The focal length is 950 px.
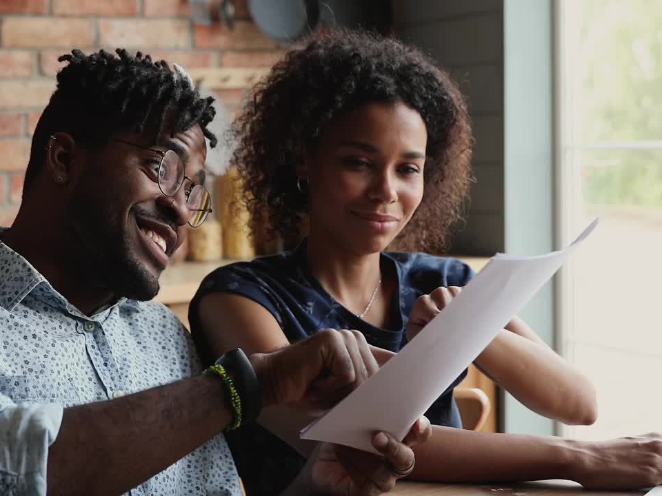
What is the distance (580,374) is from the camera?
1784 mm

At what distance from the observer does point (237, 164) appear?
2082mm

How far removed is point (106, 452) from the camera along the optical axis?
40.3 inches

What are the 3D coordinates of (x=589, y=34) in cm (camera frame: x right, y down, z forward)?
(85, -70, 316)

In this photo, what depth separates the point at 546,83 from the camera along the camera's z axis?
3187 millimetres

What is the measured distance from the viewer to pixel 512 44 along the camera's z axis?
3092mm

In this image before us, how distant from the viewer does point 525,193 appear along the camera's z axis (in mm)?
3163

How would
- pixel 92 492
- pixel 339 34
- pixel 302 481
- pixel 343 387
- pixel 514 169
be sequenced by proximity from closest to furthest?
pixel 92 492
pixel 343 387
pixel 302 481
pixel 339 34
pixel 514 169

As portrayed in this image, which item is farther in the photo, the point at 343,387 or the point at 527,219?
the point at 527,219

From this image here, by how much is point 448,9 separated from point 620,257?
171 centimetres

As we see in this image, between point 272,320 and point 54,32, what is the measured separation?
1.81 meters

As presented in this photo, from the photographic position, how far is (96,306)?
1.40 metres

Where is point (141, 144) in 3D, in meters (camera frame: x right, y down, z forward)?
(-0.27, -0.15, 1.35)

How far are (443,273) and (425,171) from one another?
23 centimetres

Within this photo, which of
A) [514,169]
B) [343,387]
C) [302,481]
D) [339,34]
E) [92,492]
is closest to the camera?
[92,492]

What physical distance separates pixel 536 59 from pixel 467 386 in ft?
3.59

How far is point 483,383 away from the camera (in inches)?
121

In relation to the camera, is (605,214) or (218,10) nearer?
(218,10)

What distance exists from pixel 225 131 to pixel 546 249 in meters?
1.44

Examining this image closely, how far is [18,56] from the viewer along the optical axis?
298 centimetres

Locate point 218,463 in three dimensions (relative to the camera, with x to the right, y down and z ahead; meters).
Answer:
(-0.18, 0.34, 1.51)

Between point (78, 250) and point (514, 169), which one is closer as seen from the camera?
point (78, 250)

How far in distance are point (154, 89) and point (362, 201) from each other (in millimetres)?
488
